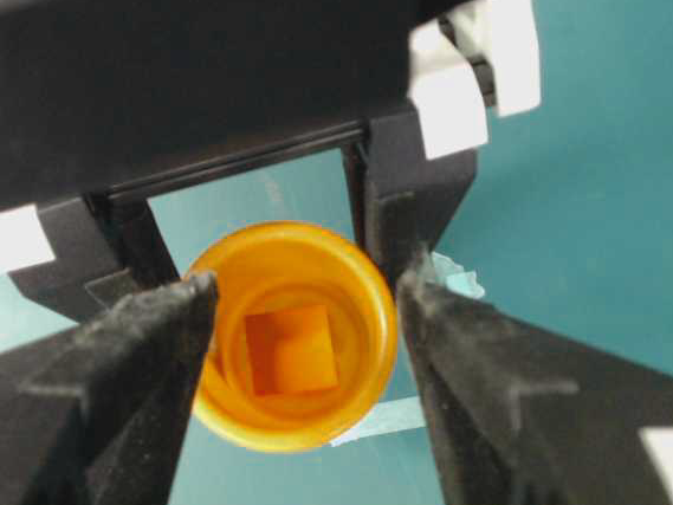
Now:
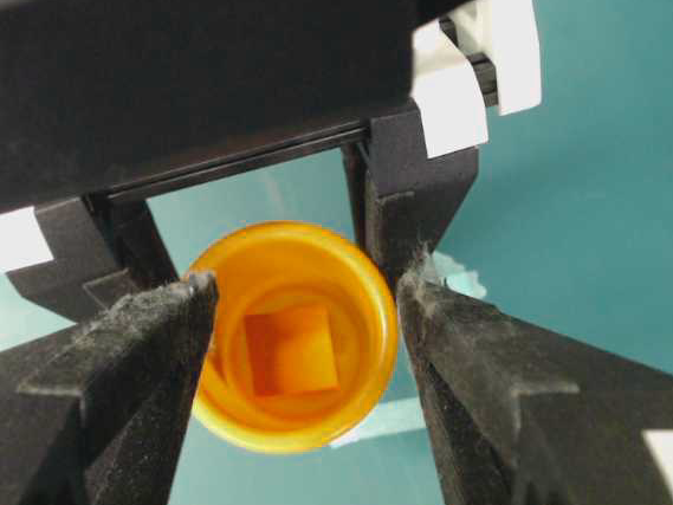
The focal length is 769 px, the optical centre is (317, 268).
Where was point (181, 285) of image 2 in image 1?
[182, 285]
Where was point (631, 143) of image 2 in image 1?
[629, 144]
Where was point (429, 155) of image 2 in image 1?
[428, 156]
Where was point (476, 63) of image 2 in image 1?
[475, 64]
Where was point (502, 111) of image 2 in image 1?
[500, 112]
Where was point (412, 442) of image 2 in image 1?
[411, 441]
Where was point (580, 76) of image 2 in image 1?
[579, 77]
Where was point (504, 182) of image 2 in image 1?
[503, 183]
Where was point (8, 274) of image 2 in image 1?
[10, 274]
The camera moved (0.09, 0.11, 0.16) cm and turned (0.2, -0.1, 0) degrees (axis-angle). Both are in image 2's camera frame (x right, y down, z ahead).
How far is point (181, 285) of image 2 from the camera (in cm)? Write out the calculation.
In image 1: (182, 285)
Lens distortion: small
Corrected for the turn = (182, 285) rotated by (-0.2, 0.1, 0) degrees = (183, 288)
Disparity in y = 288 - 285 = 3 px, too small to triangulate
Estimated depth ~ 14.7 cm
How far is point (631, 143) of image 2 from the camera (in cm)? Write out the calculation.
In image 1: (629, 144)
Lens distortion: small
Corrected for the turn = (629, 144) rotated by (-0.2, 0.1, 0) degrees = (630, 147)
Disparity in y = 147 - 143 = 4 px, too small to triangulate
Estimated depth ~ 31.4 cm
